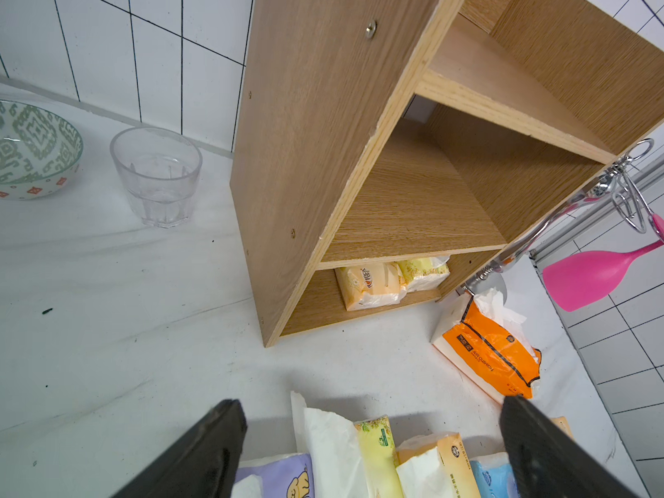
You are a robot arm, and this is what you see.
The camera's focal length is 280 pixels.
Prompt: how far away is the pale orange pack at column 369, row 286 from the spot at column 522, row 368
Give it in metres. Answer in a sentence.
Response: They're about 0.271 m apart.

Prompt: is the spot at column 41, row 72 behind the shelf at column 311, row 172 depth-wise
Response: Yes

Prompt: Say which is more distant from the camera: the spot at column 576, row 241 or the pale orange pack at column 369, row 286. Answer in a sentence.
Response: The spot at column 576, row 241 is the farther one.

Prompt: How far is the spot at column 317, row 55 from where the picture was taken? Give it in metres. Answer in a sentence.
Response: Its depth is about 0.191 m.

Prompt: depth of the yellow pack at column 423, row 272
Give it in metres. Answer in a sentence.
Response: Its depth is about 0.419 m.

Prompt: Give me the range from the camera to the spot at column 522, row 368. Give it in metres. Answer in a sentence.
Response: I'd say 0.395 m.

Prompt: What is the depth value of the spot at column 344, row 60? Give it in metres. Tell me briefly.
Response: 0.164 m.

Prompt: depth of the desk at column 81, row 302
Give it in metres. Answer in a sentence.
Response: The depth is 0.312 m.

